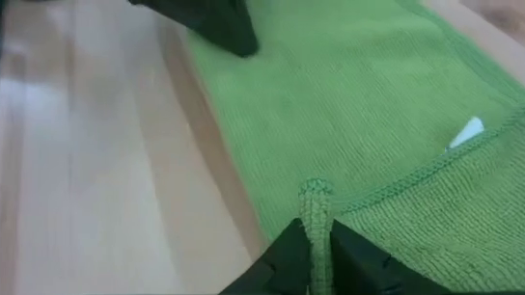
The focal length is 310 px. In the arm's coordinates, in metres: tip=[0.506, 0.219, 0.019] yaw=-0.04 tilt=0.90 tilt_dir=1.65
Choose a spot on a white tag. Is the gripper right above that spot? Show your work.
White tag: pixel (468, 130)
Where the gripper would land: (318, 247)
Error right in the image ~ 0.072 m
Error up in the image ~ 0.052 m
Image right, in the arm's axes = (cos(yaw), sin(yaw)) = (cos(-0.04), sin(-0.04)) = (0.999, -0.040)
Image up, in the arm's axes = (-sin(yaw), cos(yaw)) = (0.040, 0.999)
Move = error right * image right + error up * image up = 0.072 * (0.999, -0.040) + 0.052 * (0.040, 0.999) = (0.074, 0.049) m
New position = tip + move = (0.506, 0.219) + (0.074, 0.049) = (0.580, 0.268) m
Length of the move = sqrt(0.074**2 + 0.049**2) = 0.089 m
Lined up (within 0.02 m)? 0.089 >= 0.02, so no
